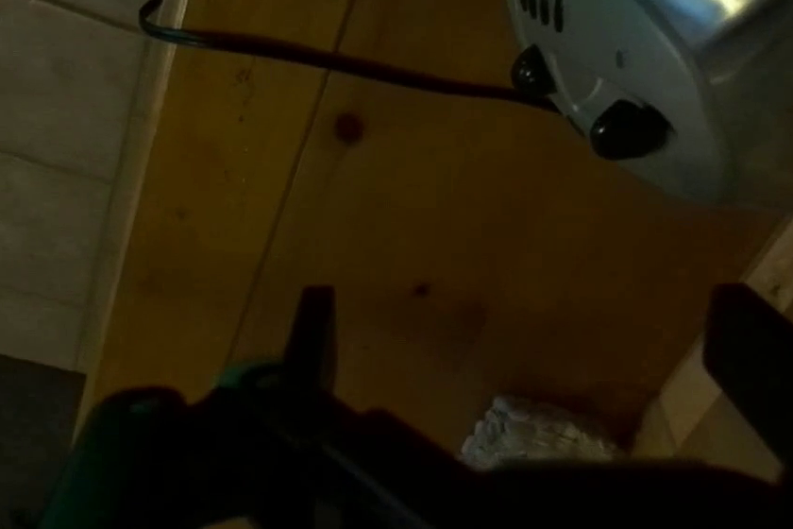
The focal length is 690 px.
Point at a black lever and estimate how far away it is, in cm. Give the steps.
Position in the image: (631, 128)
Opposite edges: (608, 107), (646, 155)
Apparent span = √((646 − 608)² + (155 − 107)²) = 61 px
True span ≈ 2.3 cm
Distance = focal length × true span ÷ apparent span = 690 × 2.3 ÷ 61 = 26.0 cm
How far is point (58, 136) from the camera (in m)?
1.483
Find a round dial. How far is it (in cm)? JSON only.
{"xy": [533, 71], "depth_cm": 29.8}
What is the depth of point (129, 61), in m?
1.407
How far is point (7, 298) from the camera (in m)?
1.687
